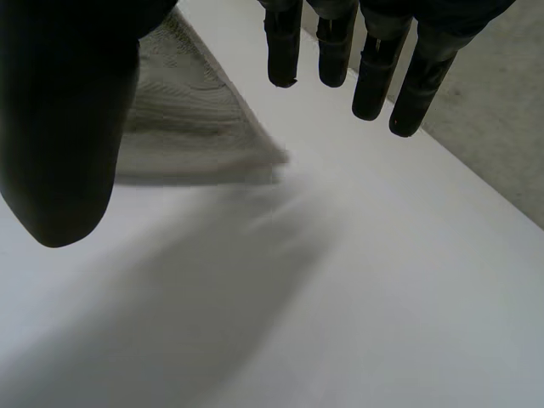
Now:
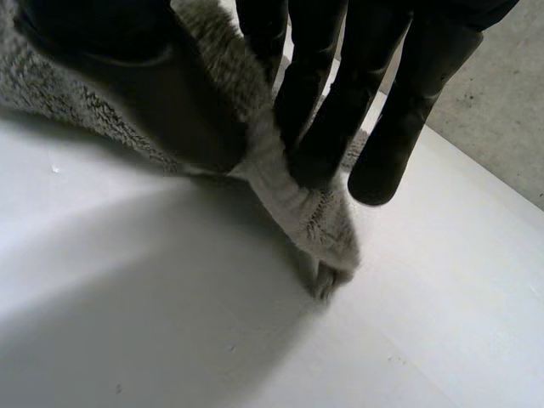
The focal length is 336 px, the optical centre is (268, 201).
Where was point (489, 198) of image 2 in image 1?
[459, 203]
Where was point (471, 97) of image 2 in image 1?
[457, 93]
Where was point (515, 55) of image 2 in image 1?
[502, 52]
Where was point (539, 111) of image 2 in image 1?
[521, 111]
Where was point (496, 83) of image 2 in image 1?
[482, 80]
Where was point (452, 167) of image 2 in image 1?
[428, 170]
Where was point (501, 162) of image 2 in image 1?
[482, 160]
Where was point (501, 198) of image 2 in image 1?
[473, 201]
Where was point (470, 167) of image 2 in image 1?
[448, 167]
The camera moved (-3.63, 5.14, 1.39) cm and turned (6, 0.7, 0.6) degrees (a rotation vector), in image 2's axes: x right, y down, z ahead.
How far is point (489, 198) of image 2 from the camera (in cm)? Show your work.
In image 1: (459, 203)
Lens distortion: small
With the camera's turn undone = (459, 203) rotated by (-6, -0.7, -0.6) degrees = (455, 236)
Disparity in y = 236 - 198 = 38 px
Pixels from centre = 236 - 201 = 35 px
Depth = (focal length * move down - pixels from centre * move ahead) / disparity = (336 * 5.14 - 35 * 1.39) / 38 = (1727.04 - 48.65) / 38 = 1678.39 / 38 = 44.2 cm
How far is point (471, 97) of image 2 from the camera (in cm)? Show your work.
In image 1: (457, 93)
Lens distortion: small
With the camera's turn undone = (457, 93) rotated by (-6, -0.7, -0.6) degrees = (446, 129)
Disparity in y = 129 - 97 = 32 px
Pixels from centre = 129 - 201 = -72 px
Depth = (focal length * move down - pixels from centre * move ahead) / disparity = (336 * 5.14 - (-72) * 1.39) / 32 = (1727.04 - (-100.08)) / 32 = 1827.12 / 32 = 57.1 cm
